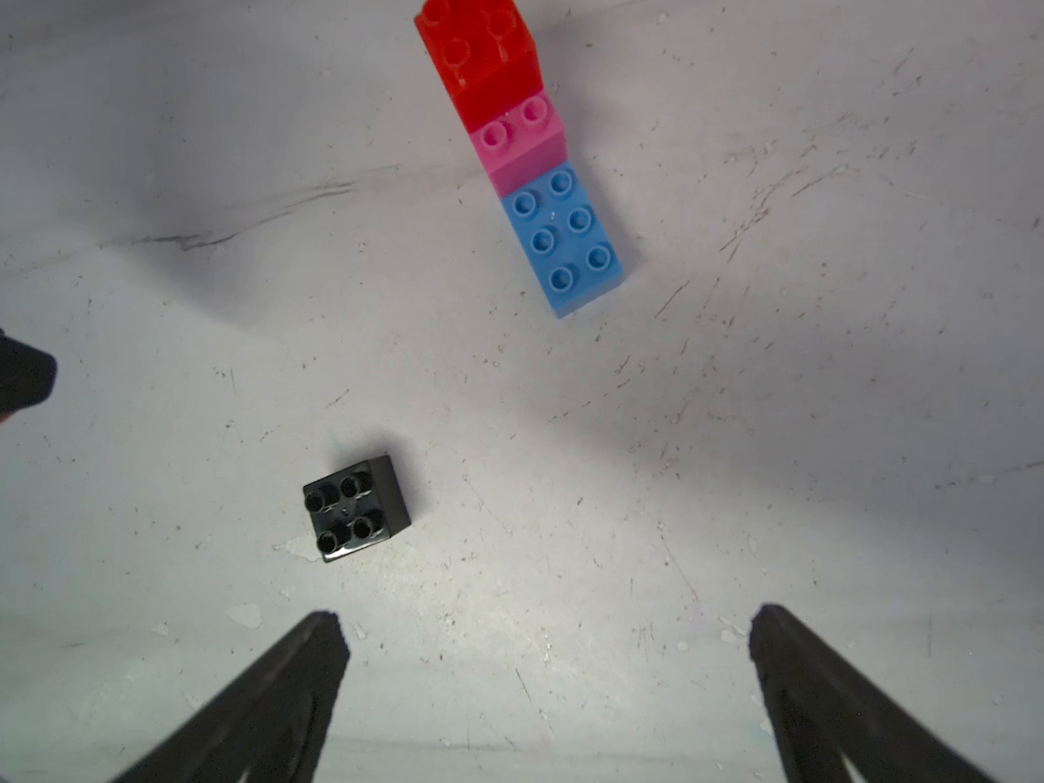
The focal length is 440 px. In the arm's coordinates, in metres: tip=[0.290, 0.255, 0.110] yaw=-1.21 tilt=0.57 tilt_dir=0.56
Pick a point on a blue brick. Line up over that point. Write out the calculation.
Blue brick: pixel (564, 240)
Where the gripper would land: (571, 532)
Gap right in the picture ~ 0.000 m
Gap up in the picture ~ 0.112 m
Picture right, in the arm's axes = (cos(yaw), sin(yaw)) = (cos(-1.21), sin(-1.21)) = (0.353, -0.936)
Picture up, in the arm's axes = (-sin(yaw), cos(yaw)) = (0.936, 0.353)
Move = gap right * picture right + gap up * picture up = 0.000 * (0.353, -0.936) + 0.112 * (0.936, 0.353) = (0.105, 0.040) m
Target = tip + move = (0.290, 0.255) + (0.105, 0.040) = (0.395, 0.295) m
Length of the move = sqrt(0.105**2 + 0.040**2) = 0.112 m
Already lined up (within 0.02 m)? 0.112 >= 0.02, so no
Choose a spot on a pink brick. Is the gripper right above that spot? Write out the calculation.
Pink brick: pixel (520, 142)
Where the gripper would land: (571, 532)
Gap right in the picture ~ -0.015 m
Gap up in the picture ~ 0.138 m
Picture right, in the arm's axes = (cos(yaw), sin(yaw)) = (cos(-1.21), sin(-1.21)) = (0.353, -0.936)
Picture up, in the arm's axes = (-sin(yaw), cos(yaw)) = (0.936, 0.353)
Move = gap right * picture right + gap up * picture up = -0.015 * (0.353, -0.936) + 0.138 * (0.936, 0.353) = (0.124, 0.063) m
Target = tip + move = (0.290, 0.255) + (0.124, 0.063) = (0.414, 0.318) m
Length of the move = sqrt(0.124**2 + 0.063**2) = 0.139 m
Lined up (within 0.02 m)? 0.139 >= 0.02, so no
